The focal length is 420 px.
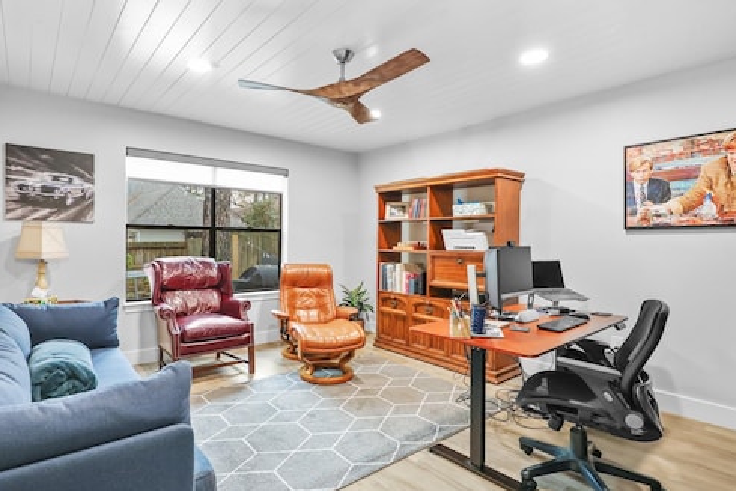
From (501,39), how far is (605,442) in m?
2.62

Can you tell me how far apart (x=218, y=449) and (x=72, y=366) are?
1129 millimetres

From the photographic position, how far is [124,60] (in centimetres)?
281

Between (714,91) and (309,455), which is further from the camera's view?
(714,91)

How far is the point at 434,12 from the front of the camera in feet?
7.60

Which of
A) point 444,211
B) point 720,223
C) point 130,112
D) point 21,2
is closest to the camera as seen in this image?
point 21,2

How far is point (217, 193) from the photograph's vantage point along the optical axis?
15.2ft

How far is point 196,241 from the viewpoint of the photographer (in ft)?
14.8

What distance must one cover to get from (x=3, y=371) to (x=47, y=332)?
1439 millimetres

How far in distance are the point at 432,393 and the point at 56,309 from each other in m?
2.84

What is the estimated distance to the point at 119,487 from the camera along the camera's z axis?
1024mm

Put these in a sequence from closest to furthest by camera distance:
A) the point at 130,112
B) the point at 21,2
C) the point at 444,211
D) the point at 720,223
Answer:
the point at 21,2 < the point at 720,223 < the point at 130,112 < the point at 444,211

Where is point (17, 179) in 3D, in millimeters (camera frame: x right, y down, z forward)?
(-2974, -554, 3282)

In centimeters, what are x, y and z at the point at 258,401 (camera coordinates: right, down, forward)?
(-86, 120, 318)

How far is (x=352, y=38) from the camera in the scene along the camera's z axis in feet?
8.34

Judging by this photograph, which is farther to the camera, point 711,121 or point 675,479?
point 711,121

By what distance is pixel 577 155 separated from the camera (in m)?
3.79

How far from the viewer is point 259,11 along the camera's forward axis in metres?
2.22

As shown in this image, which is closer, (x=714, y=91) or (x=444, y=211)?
(x=714, y=91)

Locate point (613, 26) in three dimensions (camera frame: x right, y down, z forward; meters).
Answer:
(1.42, -1.28, 2.55)

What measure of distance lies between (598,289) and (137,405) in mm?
3615

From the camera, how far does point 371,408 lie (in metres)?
3.13

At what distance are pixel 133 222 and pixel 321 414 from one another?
2.74 meters
